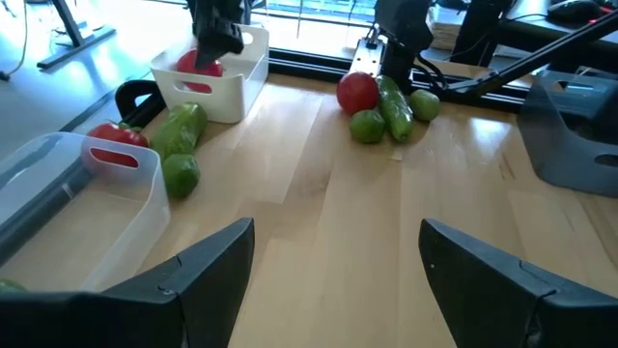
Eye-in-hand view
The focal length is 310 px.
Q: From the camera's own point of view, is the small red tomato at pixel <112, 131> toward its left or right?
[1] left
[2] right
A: [1]
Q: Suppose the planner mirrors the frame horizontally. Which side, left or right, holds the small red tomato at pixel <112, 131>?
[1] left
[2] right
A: [2]
